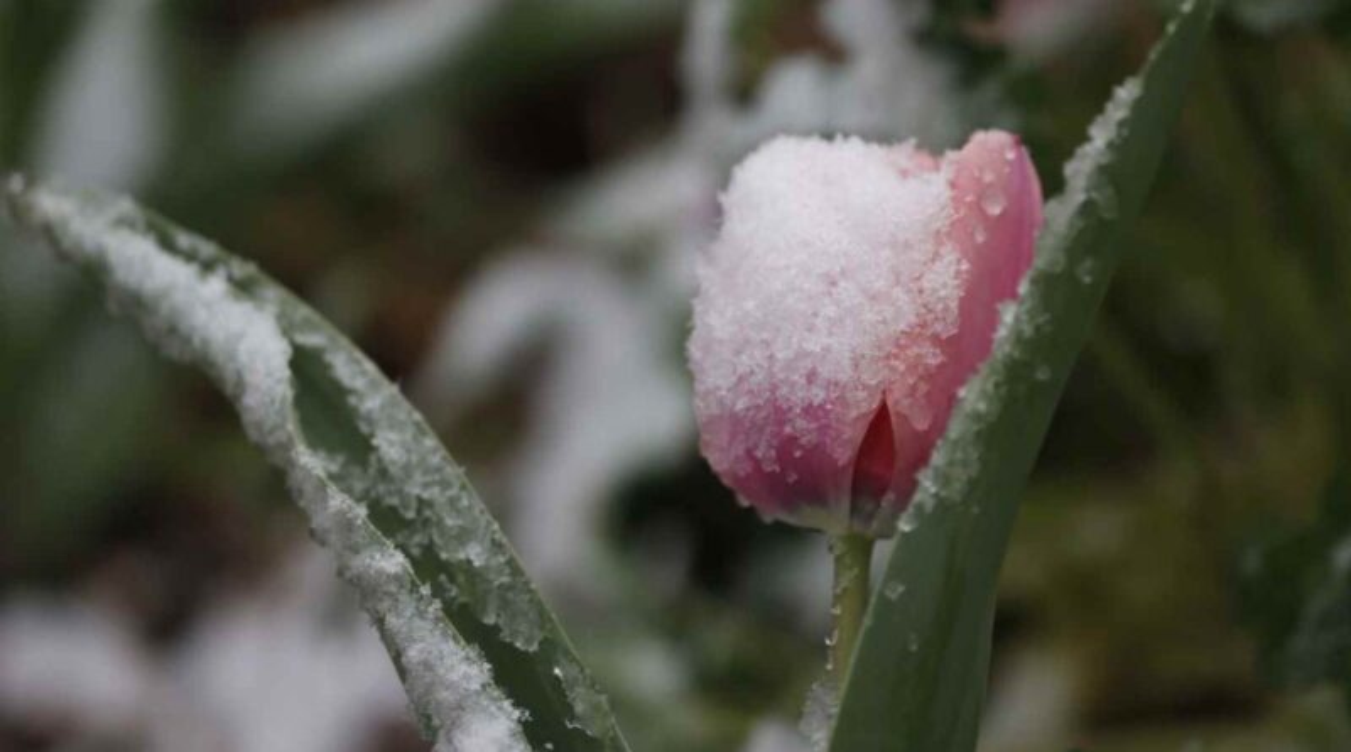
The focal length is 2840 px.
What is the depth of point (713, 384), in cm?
36.5
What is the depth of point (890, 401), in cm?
35.6
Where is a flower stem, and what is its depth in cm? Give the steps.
Location: (848, 599)
Edges: (840, 686), (855, 534)
Size in pixels = √((855 - 840)² + (686 - 534)²) = 153 px
True size ≈ 2.0 cm
Distance = focal length · true size / size in pixels = 2840 · 2.0 / 153 = 37.1 cm
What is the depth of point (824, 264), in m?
0.36
